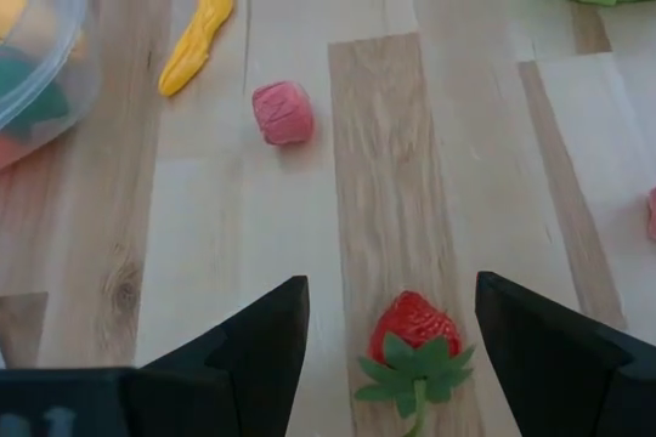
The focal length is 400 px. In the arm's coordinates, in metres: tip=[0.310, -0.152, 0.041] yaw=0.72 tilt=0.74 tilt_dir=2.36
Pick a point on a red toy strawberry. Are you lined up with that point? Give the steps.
Red toy strawberry: at (416, 370)
Where the gripper would land, going straight down: (388, 310)
Gap right in the image ≈ 0.008 m
Gap up in the image ≈ -0.020 m
Image right, in the arm's axes = (cos(yaw), sin(yaw)) = (cos(0.72), sin(0.72)) = (0.752, 0.659)
Image up, in the arm's axes = (-sin(yaw), cos(yaw)) = (-0.659, 0.752)
Move = gap right × image right + gap up × image up = 0.008 × (0.752, 0.659) + (-0.020) × (-0.659, 0.752) = (0.019, -0.010) m
Goal = tip + move = (0.310, -0.152) + (0.019, -0.010) = (0.329, -0.162) m
Distance to move = √(0.019² + (-0.010)²) = 0.021 m
Lined up (within 0.02 m)? 0.021 ≥ 0.02, so no
